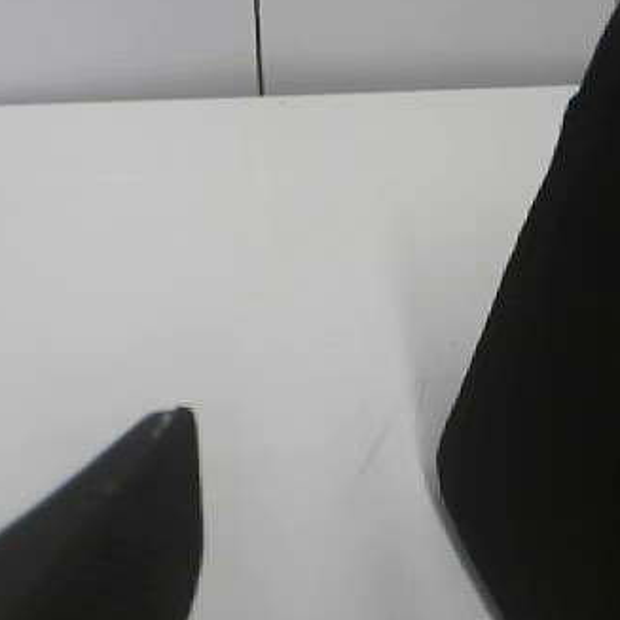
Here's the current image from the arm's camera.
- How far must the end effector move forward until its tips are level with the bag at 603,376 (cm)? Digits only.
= 8.7
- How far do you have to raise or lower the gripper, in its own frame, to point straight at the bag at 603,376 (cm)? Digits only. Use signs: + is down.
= 3.5
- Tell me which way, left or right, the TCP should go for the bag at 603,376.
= right
